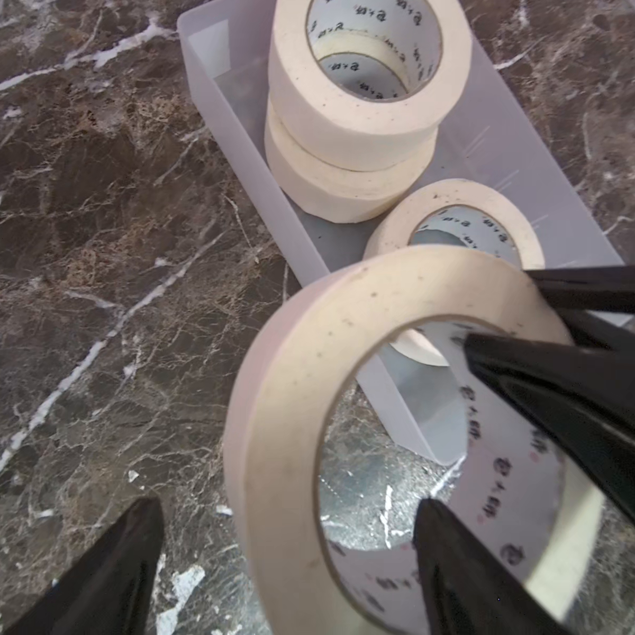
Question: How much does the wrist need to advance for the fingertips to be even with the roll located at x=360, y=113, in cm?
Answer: 15.5 centimetres

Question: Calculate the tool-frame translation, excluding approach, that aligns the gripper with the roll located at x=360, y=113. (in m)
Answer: Right 0.038 metres, then up 0.092 metres

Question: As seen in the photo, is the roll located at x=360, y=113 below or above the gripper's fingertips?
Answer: Above

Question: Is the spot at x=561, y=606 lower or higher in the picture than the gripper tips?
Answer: Lower

